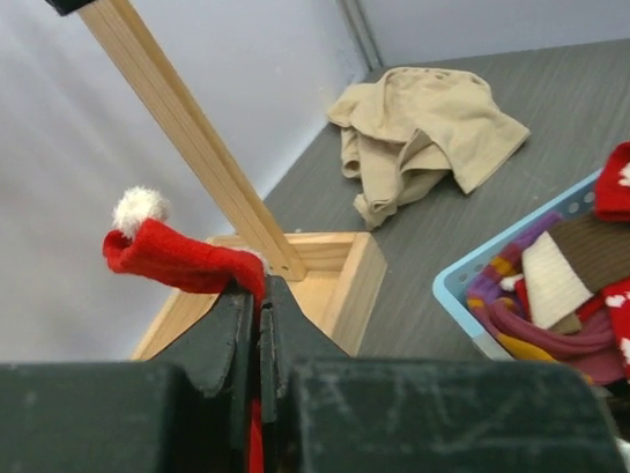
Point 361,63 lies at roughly 92 cm from the camera.
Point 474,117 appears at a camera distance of 61 cm.
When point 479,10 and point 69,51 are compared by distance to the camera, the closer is point 69,51.
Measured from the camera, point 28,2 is 50 cm away.
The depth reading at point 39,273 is 55 cm.
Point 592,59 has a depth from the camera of 66 cm.
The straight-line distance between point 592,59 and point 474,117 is 19 cm.
